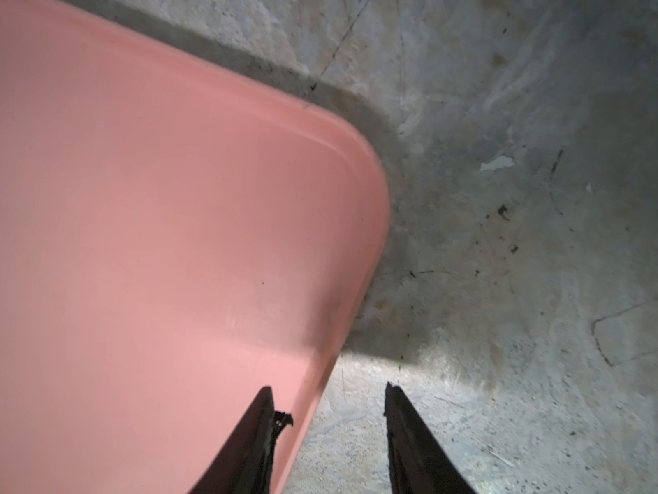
### How far into the scene is the spot at (232, 245), counting from the camera?
4.5 in

### How far into the scene is the spot at (612, 339), counting from the camera?
4.1 in

### How far into the scene is the spot at (583, 429), counting from the camera?
4.4 in

### How far into the scene is the spot at (193, 187), counting from the camera?
4.4 in

### How far into the scene is the spot at (465, 357), counting from the camera?
4.4 in

### How far into the scene is the spot at (104, 47), counting from the camera?
4.2 in

### What is the true 3D distance from the spot at (583, 429) to the spot at (413, 133)?
5.0 in

### camera to the spot at (413, 133) distance pls
3.9 in

